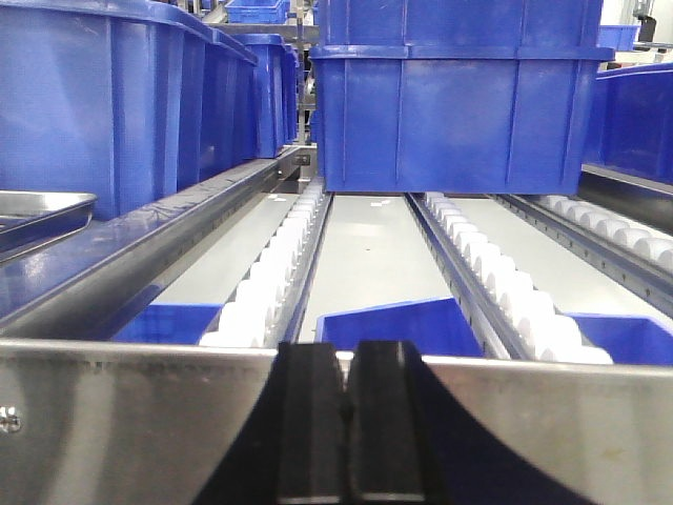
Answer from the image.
> How big is the depth gap between point [532, 389] and point [428, 388], in mm? Leave out the unit.
78
> How far does point [248, 181] lie from the point of view of this shot, in mm? Leave out the unit.
662
> Camera distance of point [667, 229], in mm? Leave out the unit.
556
> Check which of point [268, 87] and point [577, 331] is farther from the camera.
point [268, 87]
